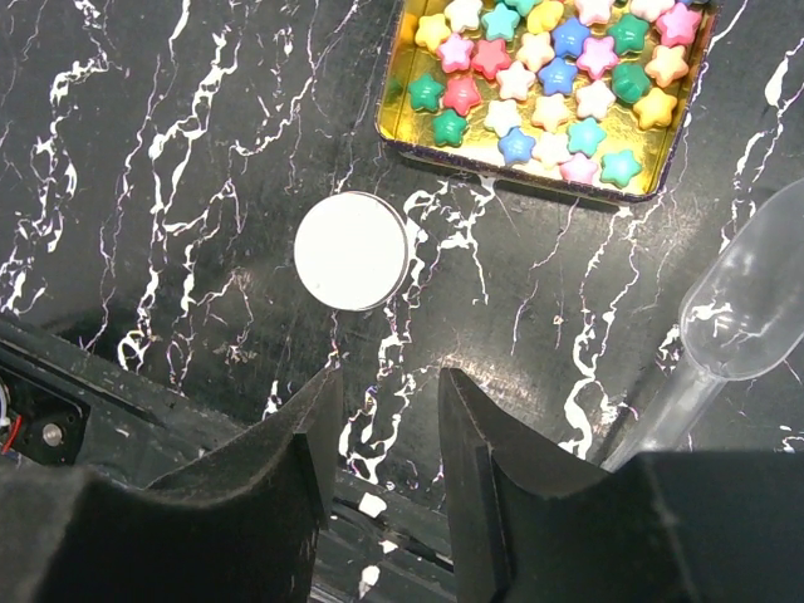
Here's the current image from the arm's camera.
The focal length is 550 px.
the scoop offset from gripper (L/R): right 0.226 meters
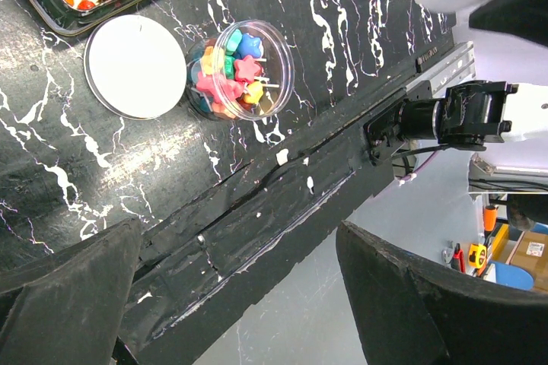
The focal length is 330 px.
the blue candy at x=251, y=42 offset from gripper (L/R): right 0.010 meters
